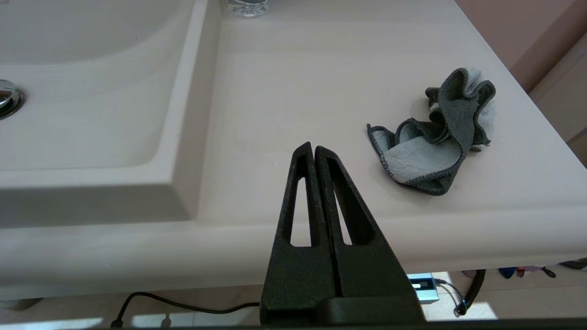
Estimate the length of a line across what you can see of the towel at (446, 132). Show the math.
Physical size: about 10.6 cm
Edge pixels: (385, 171), (483, 110)
Size in pixels = sqrt((483 - 385)^2 + (171 - 110)^2) = 115 px
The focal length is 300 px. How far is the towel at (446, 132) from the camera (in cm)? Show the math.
Distance = focal length * physical size / size in pixels = 300 * 10.6 / 115 = 27.7 cm
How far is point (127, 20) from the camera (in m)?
0.410
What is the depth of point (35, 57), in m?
0.433
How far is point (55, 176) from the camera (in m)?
0.198
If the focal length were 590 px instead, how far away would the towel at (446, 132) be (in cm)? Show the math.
Distance = focal length * physical size / size in pixels = 590 * 10.6 / 115 = 54.4 cm
